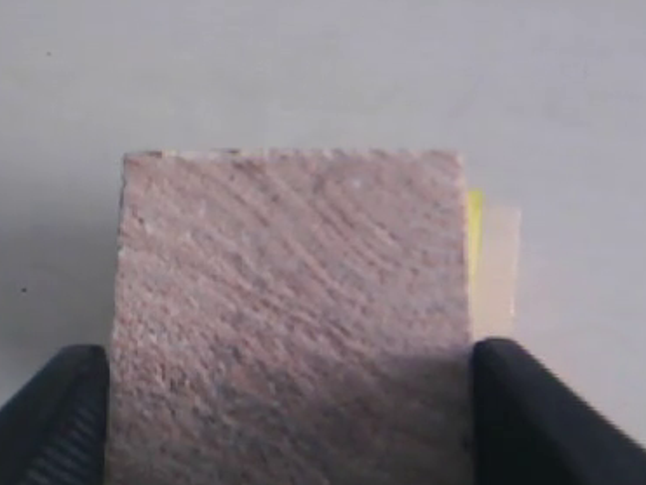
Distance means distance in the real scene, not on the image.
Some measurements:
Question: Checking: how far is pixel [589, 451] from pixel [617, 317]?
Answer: about 22.2 cm

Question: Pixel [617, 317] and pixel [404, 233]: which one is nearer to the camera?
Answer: pixel [404, 233]

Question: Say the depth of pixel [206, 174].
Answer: about 11.4 cm

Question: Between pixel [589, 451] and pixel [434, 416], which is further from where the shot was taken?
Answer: pixel [434, 416]

